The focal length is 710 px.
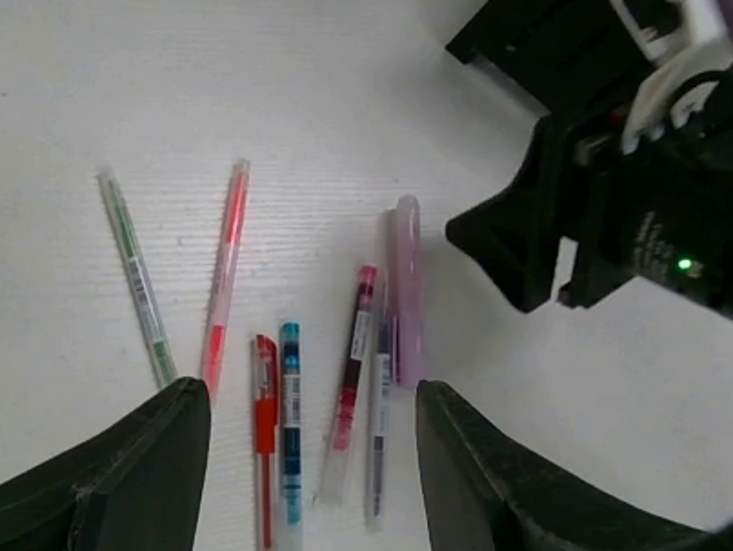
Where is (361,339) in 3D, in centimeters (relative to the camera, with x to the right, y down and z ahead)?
(-0.4, 3.7, 41.5)

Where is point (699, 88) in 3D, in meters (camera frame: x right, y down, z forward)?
(0.130, -0.073, 0.287)

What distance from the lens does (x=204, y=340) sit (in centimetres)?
38.6

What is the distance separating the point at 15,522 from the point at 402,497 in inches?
14.10

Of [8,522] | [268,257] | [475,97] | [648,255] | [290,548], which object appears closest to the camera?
[8,522]

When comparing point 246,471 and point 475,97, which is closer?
point 246,471

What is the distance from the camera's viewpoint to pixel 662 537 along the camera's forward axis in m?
0.068

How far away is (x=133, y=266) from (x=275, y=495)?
0.146m

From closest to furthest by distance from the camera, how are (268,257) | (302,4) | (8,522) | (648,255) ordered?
1. (8,522)
2. (648,255)
3. (268,257)
4. (302,4)

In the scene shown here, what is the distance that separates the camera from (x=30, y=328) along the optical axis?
1.158ft

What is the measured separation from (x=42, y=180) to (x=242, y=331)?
0.133 meters

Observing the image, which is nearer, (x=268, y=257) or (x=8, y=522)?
(x=8, y=522)

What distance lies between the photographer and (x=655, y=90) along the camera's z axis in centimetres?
29.1

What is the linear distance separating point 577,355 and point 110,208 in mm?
311

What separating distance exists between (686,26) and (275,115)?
0.238 metres

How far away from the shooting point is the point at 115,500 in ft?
0.284

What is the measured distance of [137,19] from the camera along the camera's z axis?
416 millimetres

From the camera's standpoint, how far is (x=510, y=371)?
45.8cm

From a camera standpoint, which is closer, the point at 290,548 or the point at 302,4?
the point at 290,548

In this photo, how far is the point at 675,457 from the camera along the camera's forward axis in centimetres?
49.3

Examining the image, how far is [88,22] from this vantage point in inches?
15.92

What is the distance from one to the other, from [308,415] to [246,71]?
21.0 centimetres

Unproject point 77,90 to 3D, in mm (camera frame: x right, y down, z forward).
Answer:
(-160, -103, 393)
